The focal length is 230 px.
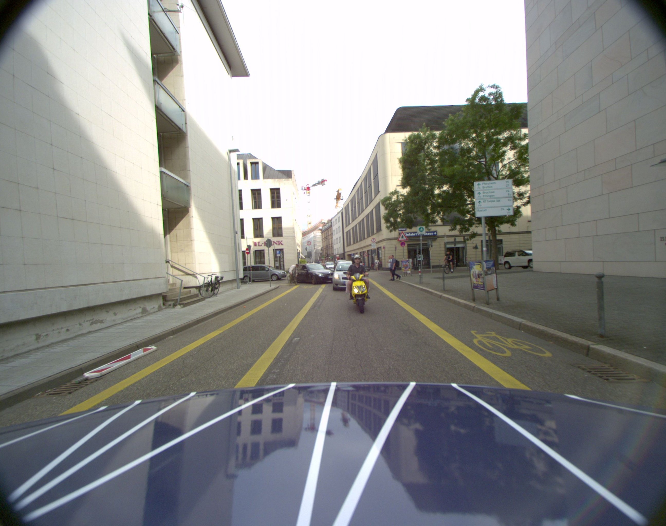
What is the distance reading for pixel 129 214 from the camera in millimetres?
6898

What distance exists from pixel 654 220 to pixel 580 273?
10.7 feet

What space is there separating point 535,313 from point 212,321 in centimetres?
918

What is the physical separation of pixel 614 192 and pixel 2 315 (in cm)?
1813

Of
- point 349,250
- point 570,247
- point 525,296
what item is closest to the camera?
point 525,296

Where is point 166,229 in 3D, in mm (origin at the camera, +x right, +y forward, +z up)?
(-7235, 10053, 1567)

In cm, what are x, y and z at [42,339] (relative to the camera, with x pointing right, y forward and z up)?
(-590, 473, -150)

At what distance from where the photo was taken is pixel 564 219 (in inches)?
451

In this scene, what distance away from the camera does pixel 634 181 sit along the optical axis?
866 cm

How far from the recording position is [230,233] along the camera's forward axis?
1427 centimetres

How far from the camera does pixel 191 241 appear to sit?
1016 centimetres

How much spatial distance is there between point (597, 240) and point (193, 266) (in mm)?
17619

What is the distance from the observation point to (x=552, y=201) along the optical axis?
474 inches

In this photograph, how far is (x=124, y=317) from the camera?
6.70m

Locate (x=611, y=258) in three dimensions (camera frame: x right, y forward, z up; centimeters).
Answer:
(1129, 954, 30)

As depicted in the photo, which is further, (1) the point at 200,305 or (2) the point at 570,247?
(2) the point at 570,247

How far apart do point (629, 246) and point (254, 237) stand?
30.1 meters

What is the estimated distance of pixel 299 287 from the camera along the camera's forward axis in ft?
51.4

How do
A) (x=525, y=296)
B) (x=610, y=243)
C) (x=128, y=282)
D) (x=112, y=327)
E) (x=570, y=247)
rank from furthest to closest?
(x=570, y=247) > (x=610, y=243) > (x=525, y=296) > (x=128, y=282) > (x=112, y=327)

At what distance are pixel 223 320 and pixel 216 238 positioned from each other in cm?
639

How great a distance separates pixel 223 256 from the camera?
13.2 meters

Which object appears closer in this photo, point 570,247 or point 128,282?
point 128,282

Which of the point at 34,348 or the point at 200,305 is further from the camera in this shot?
the point at 200,305
